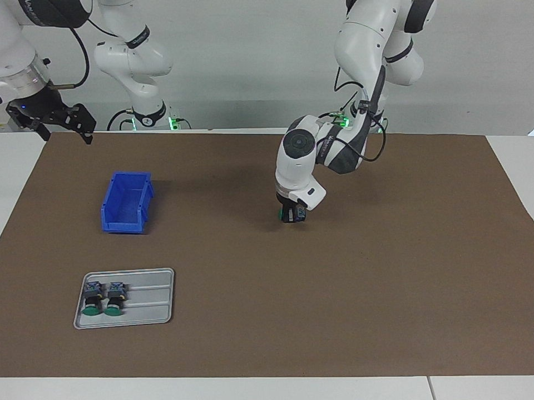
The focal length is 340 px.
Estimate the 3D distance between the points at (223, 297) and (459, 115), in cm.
188.1
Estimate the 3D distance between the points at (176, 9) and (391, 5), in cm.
106.4
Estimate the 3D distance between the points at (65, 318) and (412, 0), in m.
1.124
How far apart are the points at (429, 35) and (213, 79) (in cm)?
106.2
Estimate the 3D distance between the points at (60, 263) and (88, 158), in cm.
39.0
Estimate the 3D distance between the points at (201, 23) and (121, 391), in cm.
144.2
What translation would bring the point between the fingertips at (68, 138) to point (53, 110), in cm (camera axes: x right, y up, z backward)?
3.5, 3.1, 11.2
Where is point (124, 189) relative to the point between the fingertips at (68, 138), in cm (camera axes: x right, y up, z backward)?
-1.4, -9.7, -34.6
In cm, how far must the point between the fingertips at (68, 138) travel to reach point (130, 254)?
36.6
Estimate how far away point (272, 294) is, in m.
0.898
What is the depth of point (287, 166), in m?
0.748
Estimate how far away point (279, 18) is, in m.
1.528
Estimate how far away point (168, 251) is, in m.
0.966
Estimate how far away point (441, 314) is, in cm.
87.1
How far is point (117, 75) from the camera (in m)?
1.125
